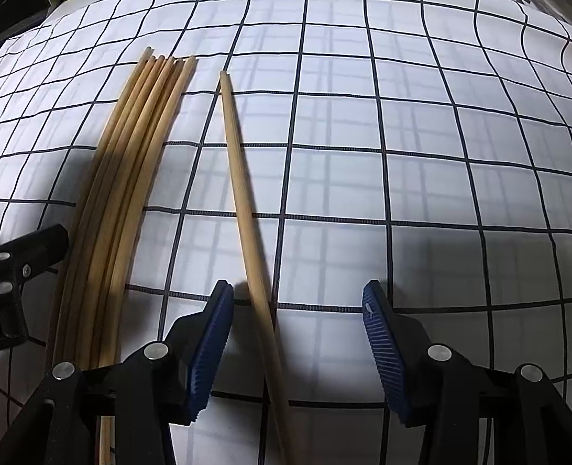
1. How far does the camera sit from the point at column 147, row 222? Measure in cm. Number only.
14.4
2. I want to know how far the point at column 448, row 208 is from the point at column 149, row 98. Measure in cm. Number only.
17.9
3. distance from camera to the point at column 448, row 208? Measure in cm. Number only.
13.7
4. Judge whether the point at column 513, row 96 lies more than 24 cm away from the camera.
nope
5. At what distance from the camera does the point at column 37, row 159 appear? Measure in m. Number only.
0.167
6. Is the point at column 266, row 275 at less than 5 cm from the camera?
nope
